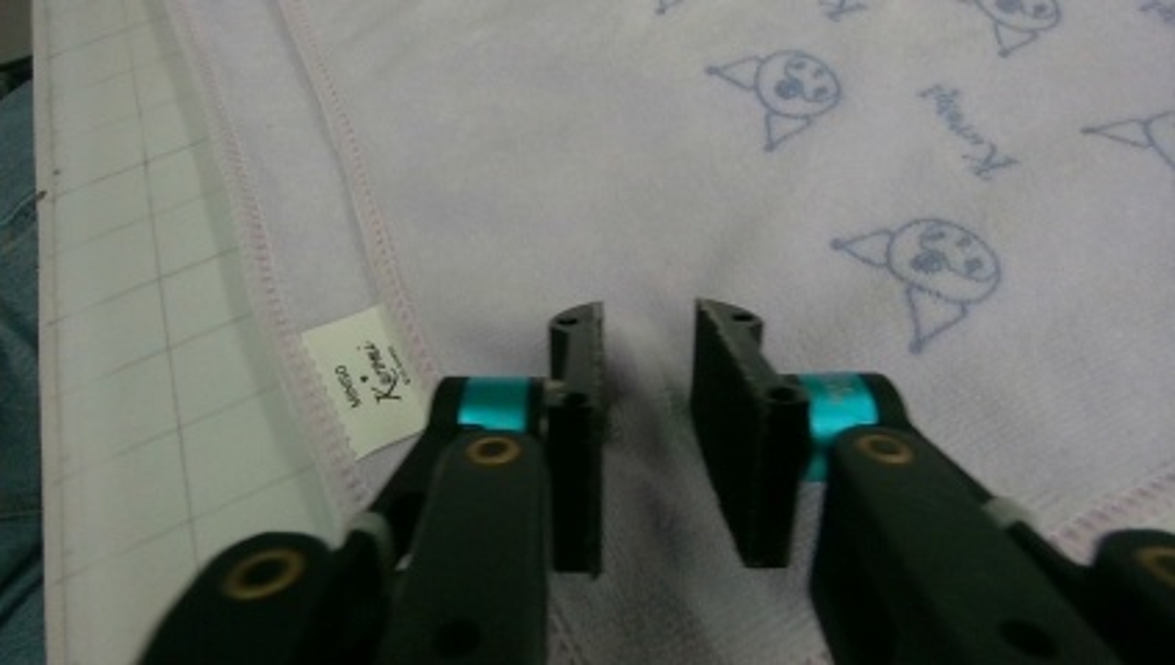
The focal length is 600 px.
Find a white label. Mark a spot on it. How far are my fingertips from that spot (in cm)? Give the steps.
Where the fingertips would meet: pixel (634, 367), depth: about 11.2 cm
White label: pixel (364, 378), depth: about 12.3 cm
Ahead = object depth - fingertip depth = 12.3 - 11.2 = 1.1 cm
Right of the fingertips: about -5.4 cm
Down from the fingertips: about 0.3 cm
Total distance = sqrt(ahead^2 + right^2 + down^2) = sqrt(1.1^2 + (-5.4)^2 + 0.3^2) = 5.5 cm
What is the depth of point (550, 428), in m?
0.076
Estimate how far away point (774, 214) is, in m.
0.133
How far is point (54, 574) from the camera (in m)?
0.106
